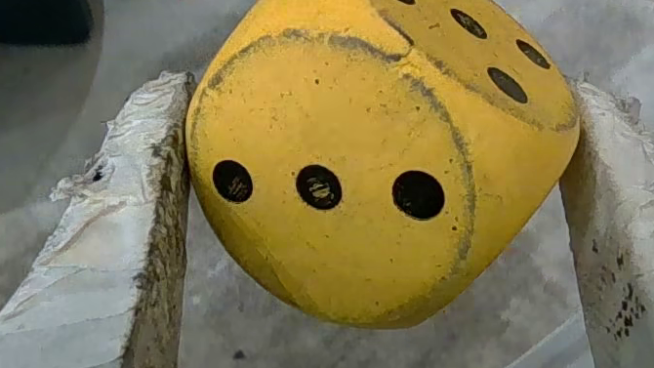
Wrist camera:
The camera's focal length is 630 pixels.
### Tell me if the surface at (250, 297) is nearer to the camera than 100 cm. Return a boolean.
true

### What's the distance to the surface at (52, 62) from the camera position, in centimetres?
That's 99.9 cm.

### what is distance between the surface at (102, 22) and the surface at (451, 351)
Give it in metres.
I get 0.767 m.

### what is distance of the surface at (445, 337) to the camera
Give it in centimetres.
I'd say 71.0 cm.

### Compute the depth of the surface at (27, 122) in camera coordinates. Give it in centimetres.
The depth is 93.9 cm.

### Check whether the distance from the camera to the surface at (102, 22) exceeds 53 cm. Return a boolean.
true

